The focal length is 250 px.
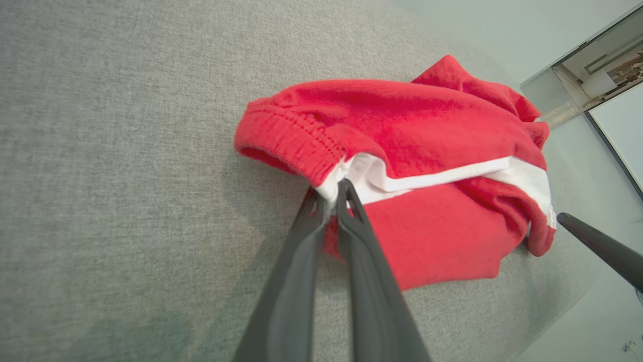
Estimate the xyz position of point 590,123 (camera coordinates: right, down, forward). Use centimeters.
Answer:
(329.8, -59.7, 286.1)

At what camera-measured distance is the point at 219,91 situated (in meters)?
0.139

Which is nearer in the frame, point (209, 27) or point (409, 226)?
point (409, 226)

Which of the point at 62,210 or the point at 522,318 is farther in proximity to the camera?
the point at 522,318

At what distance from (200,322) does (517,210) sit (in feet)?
0.693

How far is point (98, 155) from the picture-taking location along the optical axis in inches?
3.97

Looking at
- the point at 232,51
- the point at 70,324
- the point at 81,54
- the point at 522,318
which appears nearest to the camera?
the point at 70,324

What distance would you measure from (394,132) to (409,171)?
0.023 meters

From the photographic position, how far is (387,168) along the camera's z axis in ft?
0.434

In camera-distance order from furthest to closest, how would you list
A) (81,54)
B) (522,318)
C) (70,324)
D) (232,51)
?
1. (522,318)
2. (232,51)
3. (81,54)
4. (70,324)

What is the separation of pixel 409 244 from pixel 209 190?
0.105m

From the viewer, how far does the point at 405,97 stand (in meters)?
0.139

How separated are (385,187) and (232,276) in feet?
0.283

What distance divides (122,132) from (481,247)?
21.0 cm

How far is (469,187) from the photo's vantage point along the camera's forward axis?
0.534 ft

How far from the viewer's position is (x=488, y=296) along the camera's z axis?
0.192 m

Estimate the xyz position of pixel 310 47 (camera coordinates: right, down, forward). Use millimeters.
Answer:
(-9, -100, 195)

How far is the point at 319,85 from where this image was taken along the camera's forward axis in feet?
0.391

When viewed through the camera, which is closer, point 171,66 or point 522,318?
point 171,66

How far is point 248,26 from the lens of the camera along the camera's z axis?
0.568 ft

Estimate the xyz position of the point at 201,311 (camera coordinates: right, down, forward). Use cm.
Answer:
(-5.0, 5.8, 10.0)

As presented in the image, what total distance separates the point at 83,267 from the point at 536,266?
13.97 inches

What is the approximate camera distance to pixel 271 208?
12.8 cm
